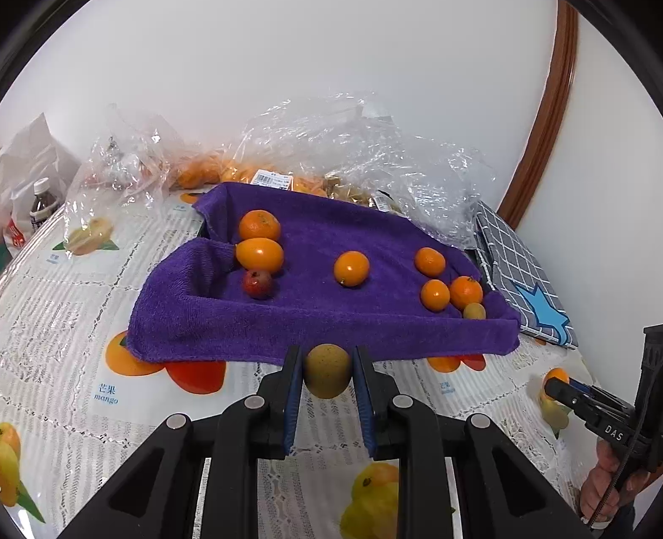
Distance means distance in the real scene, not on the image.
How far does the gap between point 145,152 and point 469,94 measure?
632 millimetres

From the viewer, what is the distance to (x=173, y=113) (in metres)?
0.339

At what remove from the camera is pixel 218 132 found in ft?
1.270

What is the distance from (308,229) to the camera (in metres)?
0.319

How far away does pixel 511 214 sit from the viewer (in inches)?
24.09

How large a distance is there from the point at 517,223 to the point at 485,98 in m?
0.370

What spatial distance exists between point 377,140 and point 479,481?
0.463 metres

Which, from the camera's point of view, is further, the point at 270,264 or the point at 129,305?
the point at 270,264

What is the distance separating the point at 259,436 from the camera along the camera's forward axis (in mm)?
65

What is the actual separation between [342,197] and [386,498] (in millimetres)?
377

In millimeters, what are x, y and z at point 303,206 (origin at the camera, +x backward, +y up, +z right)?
(-321, 80, -35)

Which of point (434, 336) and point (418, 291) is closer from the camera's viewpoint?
point (434, 336)

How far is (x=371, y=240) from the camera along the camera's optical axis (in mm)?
344

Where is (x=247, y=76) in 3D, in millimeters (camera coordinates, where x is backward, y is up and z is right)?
(-342, 338, -142)

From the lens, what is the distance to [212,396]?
125 mm

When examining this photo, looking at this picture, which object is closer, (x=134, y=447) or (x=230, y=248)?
(x=134, y=447)

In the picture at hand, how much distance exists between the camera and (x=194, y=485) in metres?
0.047
